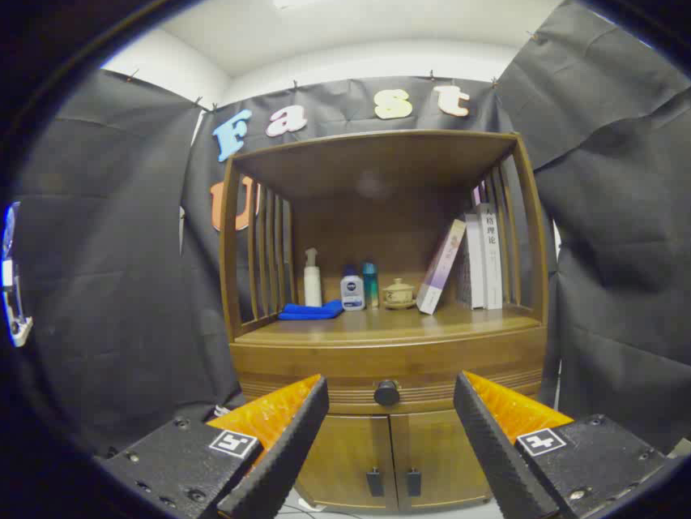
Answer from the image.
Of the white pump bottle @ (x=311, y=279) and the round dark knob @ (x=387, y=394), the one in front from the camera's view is the round dark knob.
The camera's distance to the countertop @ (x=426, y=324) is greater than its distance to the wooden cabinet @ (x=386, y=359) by 9 cm.
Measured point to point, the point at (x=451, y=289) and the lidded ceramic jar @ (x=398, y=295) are 17 cm apart.
